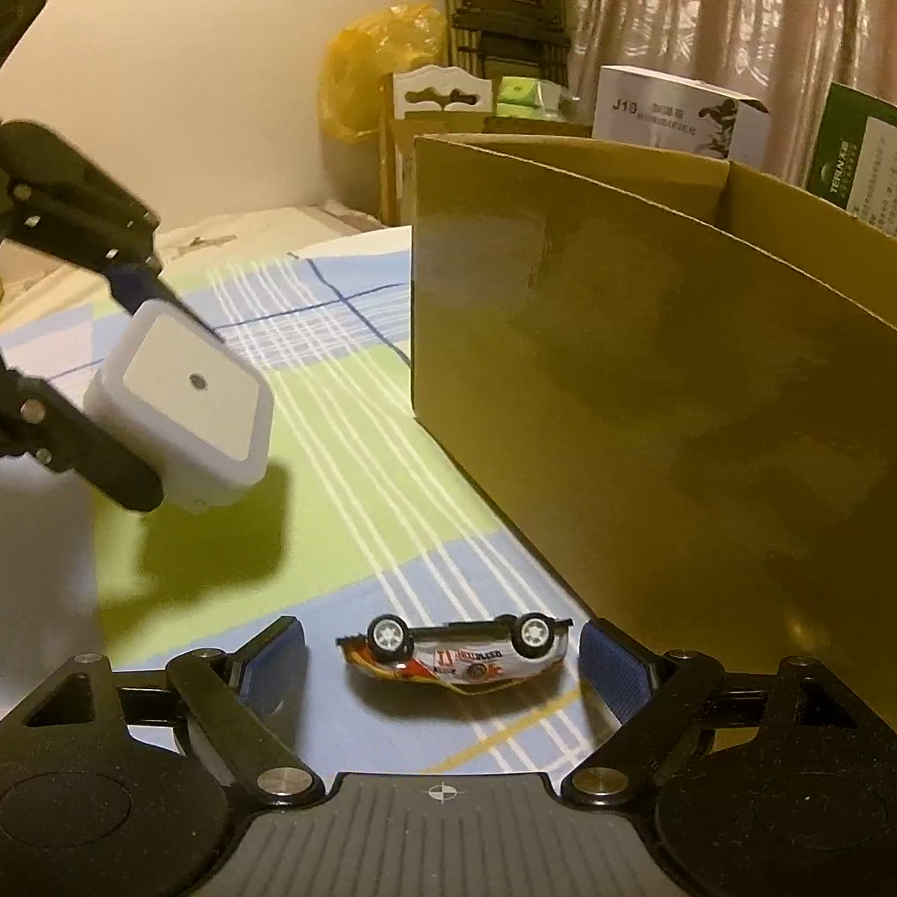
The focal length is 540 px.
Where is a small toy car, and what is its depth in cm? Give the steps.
Position in the image: (454, 651)
Edge pixels: (344, 656), (568, 652)
Size in pixels = sqrt((568 - 344)**2 + (656 - 652)**2) = 224 px
True size ~ 5.7 cm
Distance from the camera = focal length * true size / size in pixels = 540 * 5.7 / 224 = 13.7 cm
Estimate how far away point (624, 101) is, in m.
0.354
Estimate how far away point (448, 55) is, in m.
1.209
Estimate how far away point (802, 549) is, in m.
0.089
